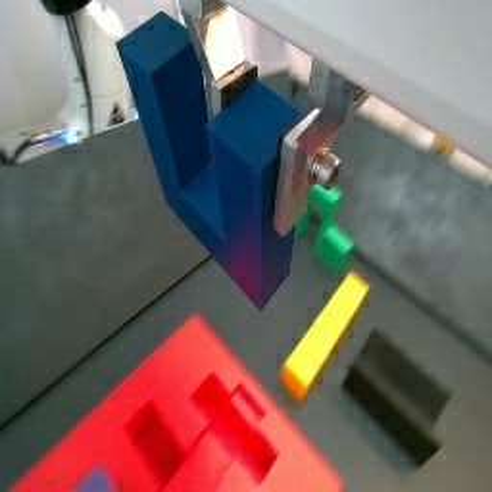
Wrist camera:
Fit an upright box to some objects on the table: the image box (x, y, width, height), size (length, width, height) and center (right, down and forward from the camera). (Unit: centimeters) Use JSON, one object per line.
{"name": "yellow rectangular block", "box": [281, 273, 88, 129], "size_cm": [20.7, 4.1, 3.8], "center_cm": [12.9, 10.3, 47.4]}
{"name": "black plastic block", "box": [344, 331, 106, 134], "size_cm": [11.7, 8.8, 4.9], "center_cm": [21.3, 15.4, 42.6]}

